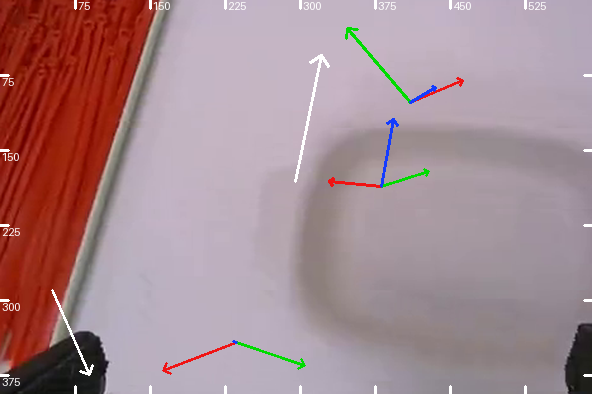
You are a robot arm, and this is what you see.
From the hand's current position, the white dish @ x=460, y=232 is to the right.
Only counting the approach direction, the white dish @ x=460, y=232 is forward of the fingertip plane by 19.6 cm.
